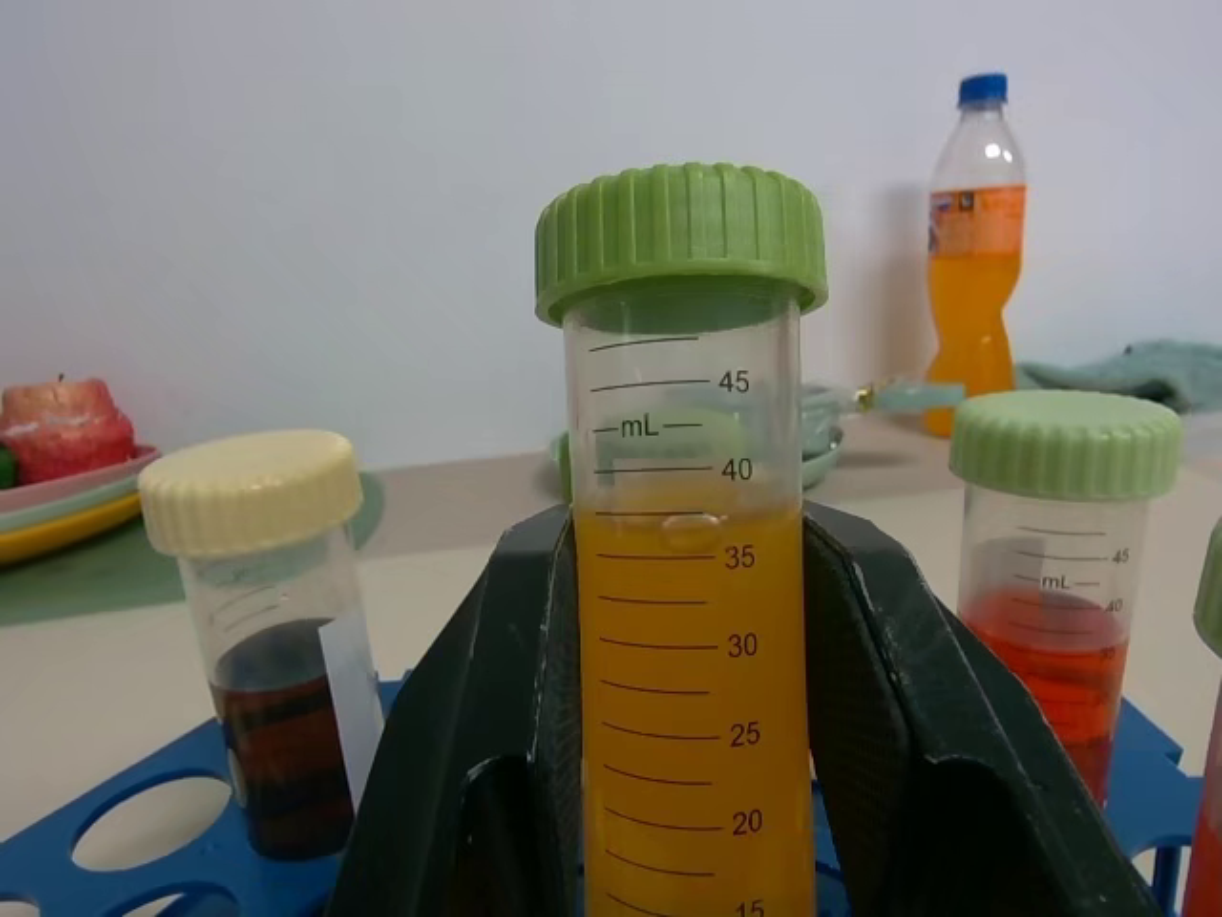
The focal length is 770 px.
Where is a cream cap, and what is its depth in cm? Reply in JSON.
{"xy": [260, 491], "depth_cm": 12.2}
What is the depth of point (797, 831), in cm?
9.4
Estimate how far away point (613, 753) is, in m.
0.09
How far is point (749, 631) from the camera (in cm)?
8.8
